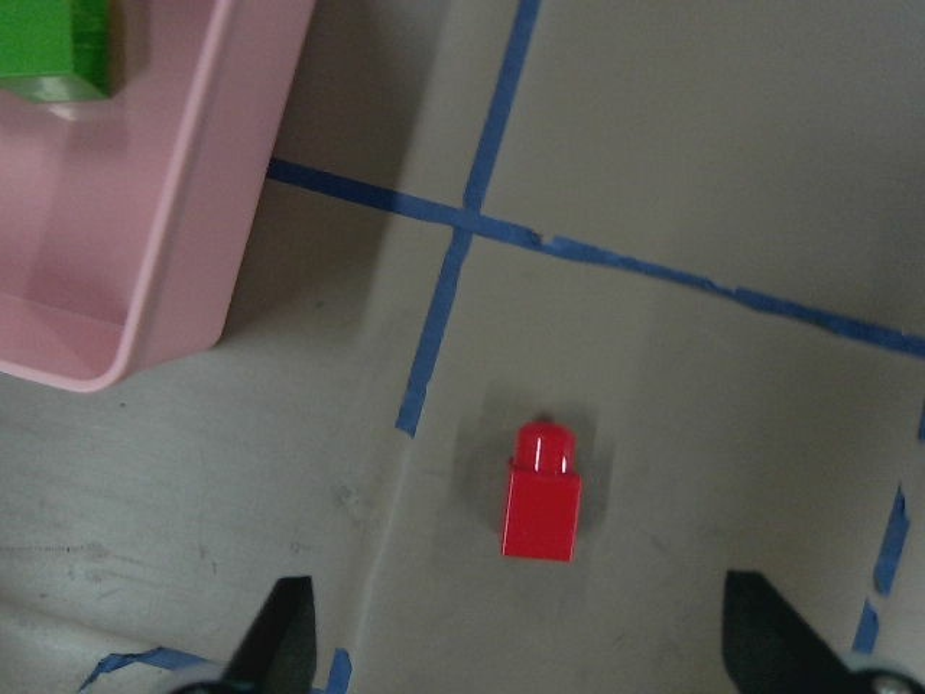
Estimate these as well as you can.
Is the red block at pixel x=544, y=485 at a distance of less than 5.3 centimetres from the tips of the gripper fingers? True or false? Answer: false
